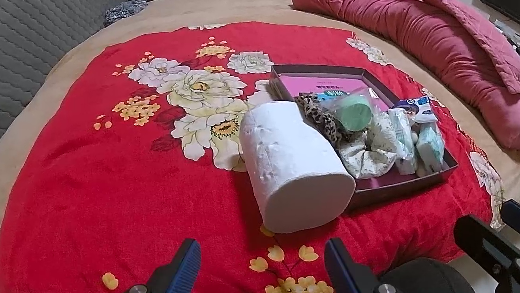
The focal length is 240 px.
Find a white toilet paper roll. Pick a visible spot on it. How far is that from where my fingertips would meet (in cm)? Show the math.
Where the fingertips would meet: at (263, 242), depth ~ 13.1 cm
White toilet paper roll: at (303, 185), depth ~ 19.5 cm
Ahead = object depth - fingertip depth = 19.5 - 13.1 = 6.4 cm
Right of the fingertips ~ 3.1 cm
Down from the fingertips ~ -2.9 cm
Straight-line distance = sqrt(ahead**2 + right**2 + down**2) = sqrt(6.4**2 + 3.1**2 + (-2.9)**2) = 7.7 cm
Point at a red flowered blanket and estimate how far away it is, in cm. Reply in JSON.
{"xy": [136, 167], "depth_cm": 27.9}
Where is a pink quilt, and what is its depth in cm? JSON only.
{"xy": [436, 28], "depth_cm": 55.4}
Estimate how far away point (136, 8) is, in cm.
103.6
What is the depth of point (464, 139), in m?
0.378
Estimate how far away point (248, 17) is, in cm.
80.6
